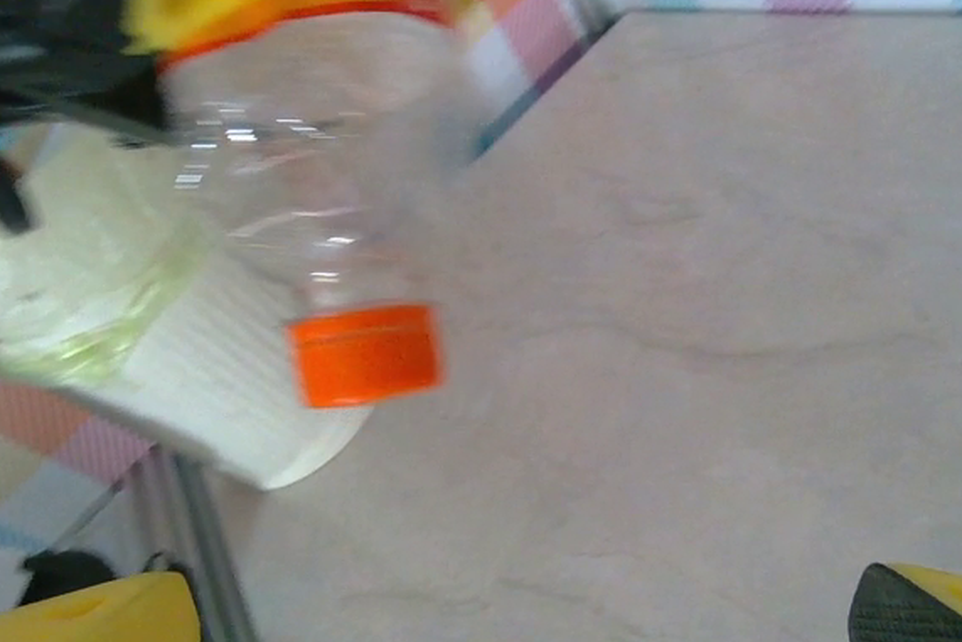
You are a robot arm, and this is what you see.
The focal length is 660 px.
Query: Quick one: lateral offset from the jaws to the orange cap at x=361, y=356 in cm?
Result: 3.1 centimeters to the left.
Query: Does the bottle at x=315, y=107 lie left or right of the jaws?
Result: Left.
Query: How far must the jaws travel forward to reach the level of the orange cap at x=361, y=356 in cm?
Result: 4.7 centimeters.
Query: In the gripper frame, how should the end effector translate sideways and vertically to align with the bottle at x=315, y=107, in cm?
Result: 3.8 centimeters to the left, 6.0 centimeters up.
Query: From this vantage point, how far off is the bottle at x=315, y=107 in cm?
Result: 12.3 centimeters.
